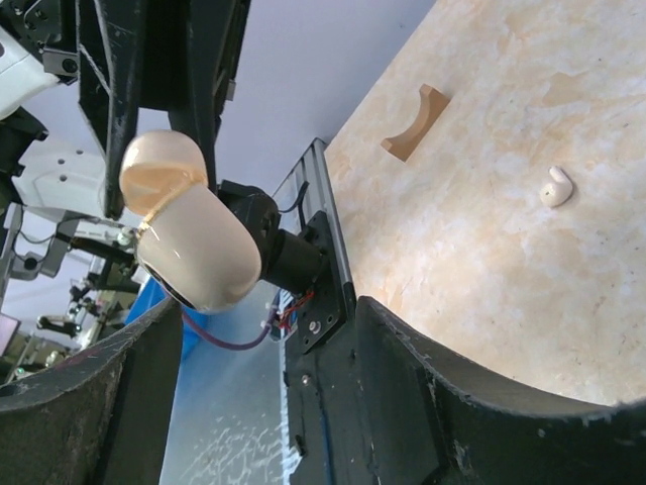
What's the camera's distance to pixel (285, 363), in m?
~0.487 meters.
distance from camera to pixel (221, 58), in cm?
~14.3 centimeters.
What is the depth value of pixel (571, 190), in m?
~0.288 meters.
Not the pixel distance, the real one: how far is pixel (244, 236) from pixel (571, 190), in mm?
~253 millimeters.
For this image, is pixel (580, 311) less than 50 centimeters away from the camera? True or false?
True.
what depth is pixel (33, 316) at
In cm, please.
~289.1 centimeters.
